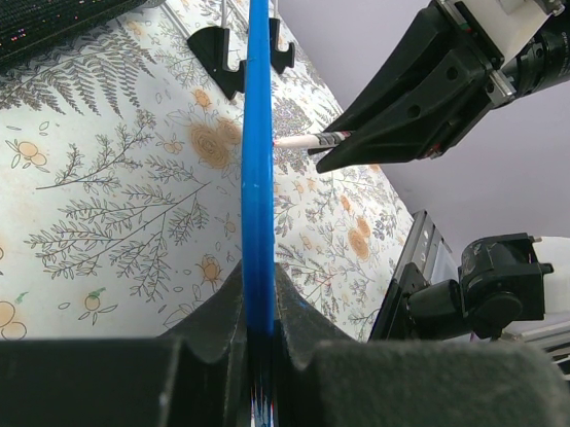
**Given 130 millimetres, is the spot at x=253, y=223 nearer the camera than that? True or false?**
true

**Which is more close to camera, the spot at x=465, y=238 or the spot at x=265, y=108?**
the spot at x=265, y=108

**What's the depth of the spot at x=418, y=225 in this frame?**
675 millimetres

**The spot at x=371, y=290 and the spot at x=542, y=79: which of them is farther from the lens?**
the spot at x=371, y=290

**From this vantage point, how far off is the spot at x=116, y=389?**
30 millimetres

